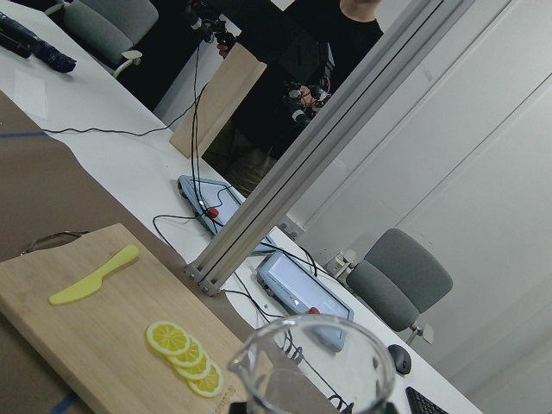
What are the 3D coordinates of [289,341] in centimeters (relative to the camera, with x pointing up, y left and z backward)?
(-4.6, -0.4, -13.7)

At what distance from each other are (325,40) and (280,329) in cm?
160.0

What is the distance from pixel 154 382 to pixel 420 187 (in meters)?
2.21

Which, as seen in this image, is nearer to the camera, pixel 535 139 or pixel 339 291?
pixel 339 291

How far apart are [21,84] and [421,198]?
2.10 meters

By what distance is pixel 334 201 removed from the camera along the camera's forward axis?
8.418ft

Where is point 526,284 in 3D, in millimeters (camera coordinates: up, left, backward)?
(-468, -1485, -2367)

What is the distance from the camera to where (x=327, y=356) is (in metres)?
0.14

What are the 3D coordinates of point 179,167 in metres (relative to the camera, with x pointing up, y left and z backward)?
(0.118, 0.302, -1.239)

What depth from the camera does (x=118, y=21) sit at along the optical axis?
7.815 ft

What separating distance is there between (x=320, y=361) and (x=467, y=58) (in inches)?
96.66

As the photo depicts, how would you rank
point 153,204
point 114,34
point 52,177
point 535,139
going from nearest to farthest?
point 52,177
point 153,204
point 535,139
point 114,34

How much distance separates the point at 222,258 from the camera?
0.65 meters

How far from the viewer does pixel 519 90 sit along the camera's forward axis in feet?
7.09

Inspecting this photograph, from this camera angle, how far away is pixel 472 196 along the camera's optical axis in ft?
7.69

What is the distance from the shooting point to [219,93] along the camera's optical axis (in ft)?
4.13

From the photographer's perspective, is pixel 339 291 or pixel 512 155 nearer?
pixel 339 291

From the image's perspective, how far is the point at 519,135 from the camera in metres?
2.21

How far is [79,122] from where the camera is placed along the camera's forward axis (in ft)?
3.44

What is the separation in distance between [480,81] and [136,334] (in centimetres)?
230.0

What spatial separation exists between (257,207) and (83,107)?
2.564 feet

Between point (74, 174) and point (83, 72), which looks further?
point (83, 72)

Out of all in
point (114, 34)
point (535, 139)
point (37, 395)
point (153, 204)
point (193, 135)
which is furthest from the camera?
point (114, 34)
